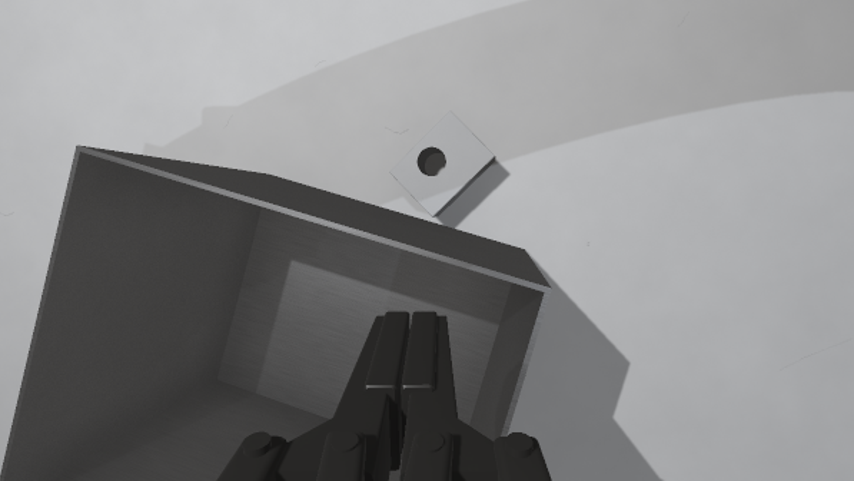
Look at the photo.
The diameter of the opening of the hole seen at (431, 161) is 0.021 meters.
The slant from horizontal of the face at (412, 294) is 0 degrees.
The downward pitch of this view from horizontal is 81 degrees.
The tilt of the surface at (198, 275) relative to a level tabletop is 90 degrees.
